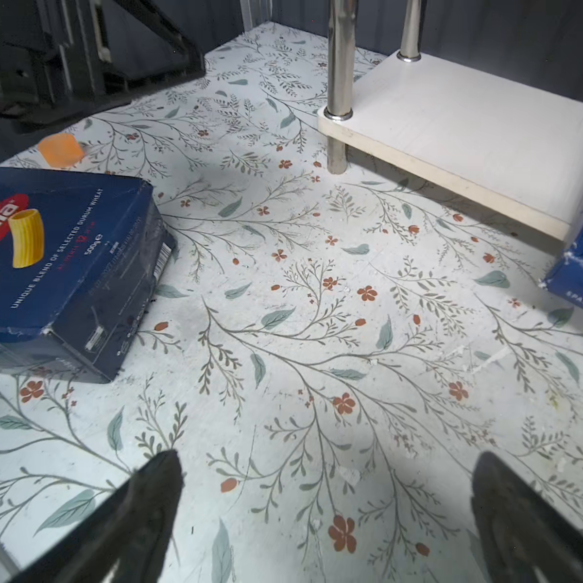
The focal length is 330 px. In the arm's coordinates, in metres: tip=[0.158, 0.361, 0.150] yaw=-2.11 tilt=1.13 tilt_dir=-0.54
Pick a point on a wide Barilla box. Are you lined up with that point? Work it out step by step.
Wide Barilla box: at (21, 260)
Going straight down, the gripper lands at: (323, 518)
Offset right in the picture ≈ -0.209 m
Offset up in the picture ≈ 0.135 m
Picture right, in the arm's axes = (cos(yaw), sin(yaw)) = (cos(-2.11), sin(-2.11)) = (-0.513, -0.858)
Picture up, in the arm's axes = (-sin(yaw), cos(yaw)) = (0.858, -0.513)
Move = offset right × picture right + offset up × picture up = -0.209 × (-0.513, -0.858) + 0.135 × (0.858, -0.513) = (0.223, 0.110) m
Goal = tip + move = (0.158, 0.361) + (0.223, 0.110) = (0.381, 0.471) m
Length of the move = √(0.223² + 0.110²) = 0.249 m
Lined up (within 0.02 m)? 0.249 ≥ 0.02, so no
